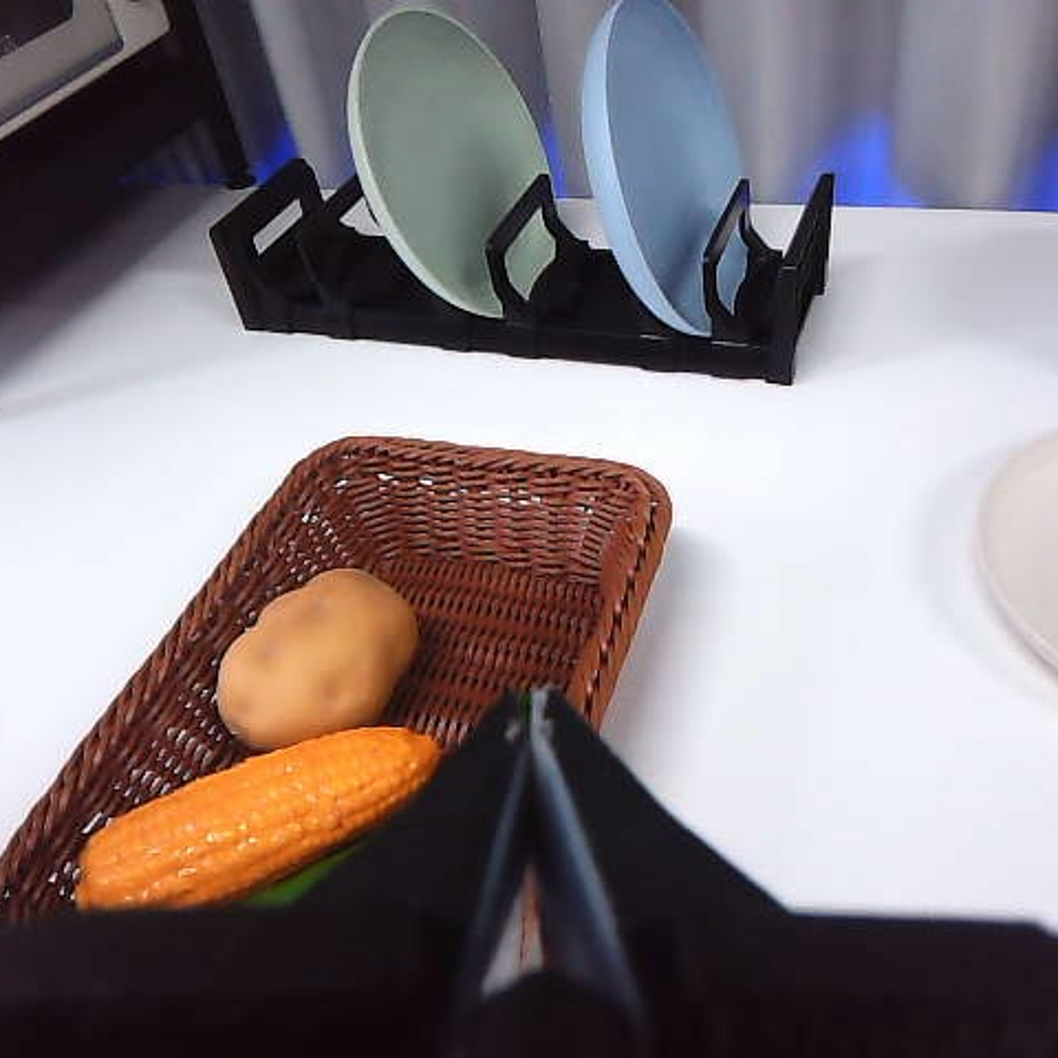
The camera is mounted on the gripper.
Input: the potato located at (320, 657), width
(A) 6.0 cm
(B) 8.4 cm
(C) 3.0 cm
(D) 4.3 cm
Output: (B)
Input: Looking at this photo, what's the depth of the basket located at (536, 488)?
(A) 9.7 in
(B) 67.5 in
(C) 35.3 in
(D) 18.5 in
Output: (D)
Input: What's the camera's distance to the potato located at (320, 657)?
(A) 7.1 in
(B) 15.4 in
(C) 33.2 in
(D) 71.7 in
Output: (B)
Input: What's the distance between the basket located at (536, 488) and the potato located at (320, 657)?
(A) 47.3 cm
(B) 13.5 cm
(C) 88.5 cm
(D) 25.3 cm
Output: (B)
